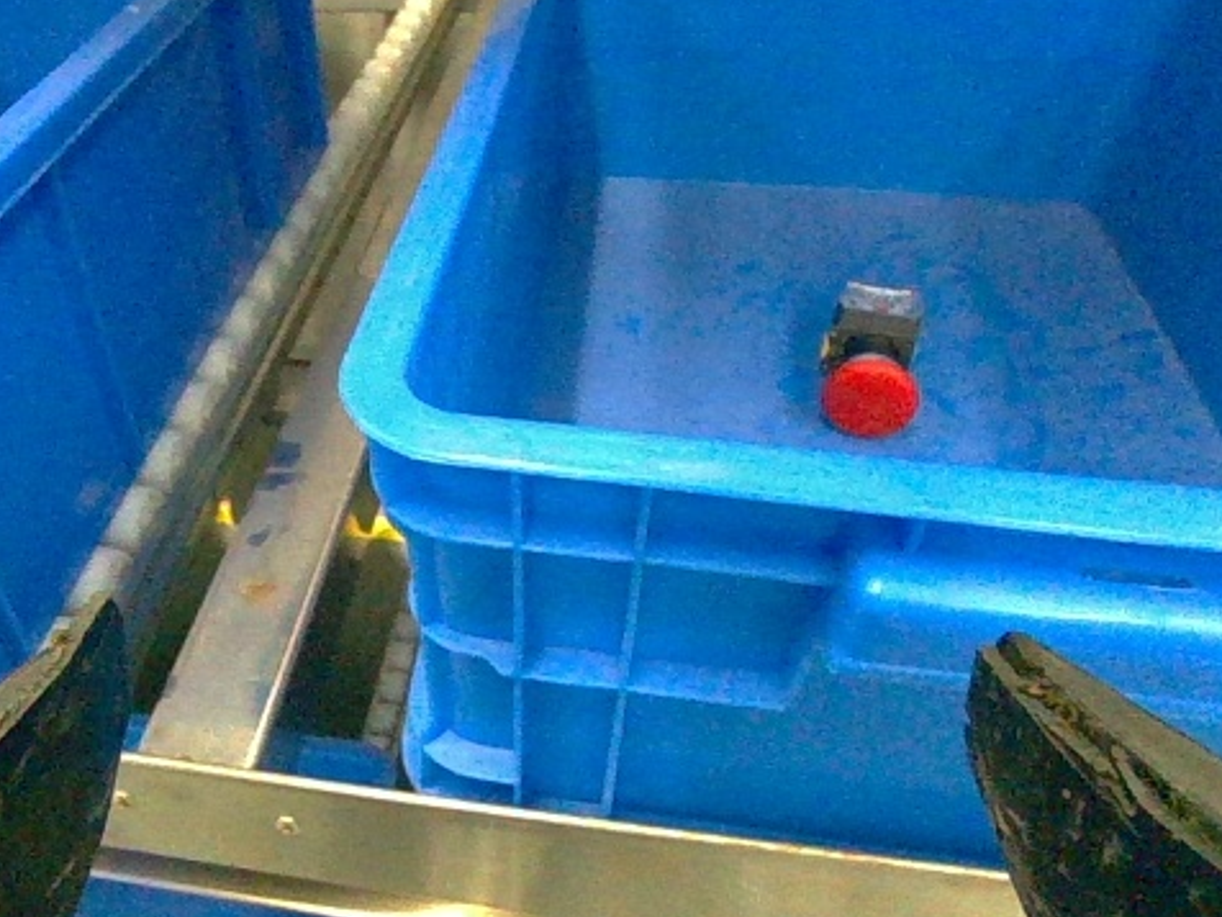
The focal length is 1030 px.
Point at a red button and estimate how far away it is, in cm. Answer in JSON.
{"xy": [869, 394], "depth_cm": 44.4}
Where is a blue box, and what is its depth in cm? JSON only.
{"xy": [709, 610], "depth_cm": 22.4}
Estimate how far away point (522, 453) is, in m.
0.195
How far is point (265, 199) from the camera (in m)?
0.580
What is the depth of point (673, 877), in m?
0.285
